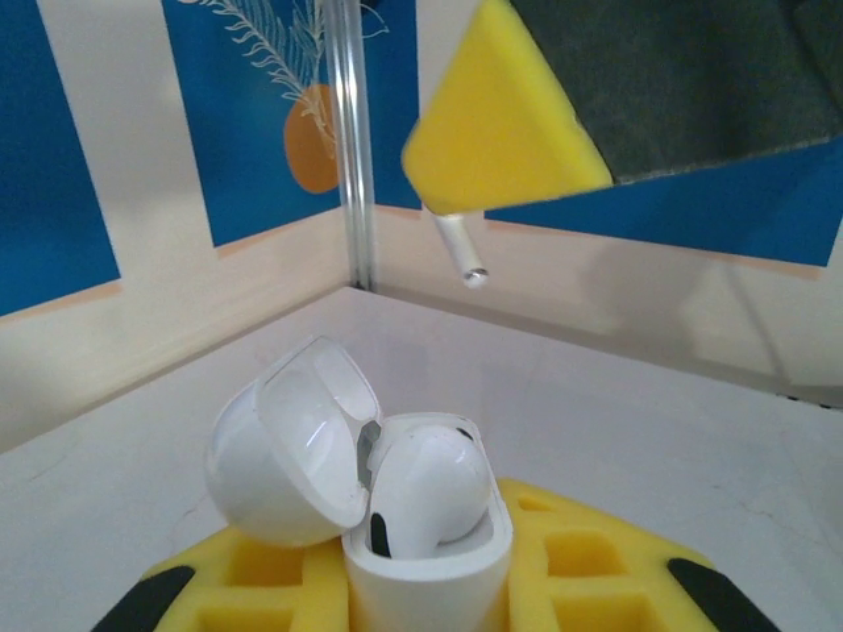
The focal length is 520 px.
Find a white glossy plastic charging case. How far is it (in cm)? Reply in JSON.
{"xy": [282, 468], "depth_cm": 5.4}
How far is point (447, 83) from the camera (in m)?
0.09
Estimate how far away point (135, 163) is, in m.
0.58
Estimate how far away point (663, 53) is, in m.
0.07
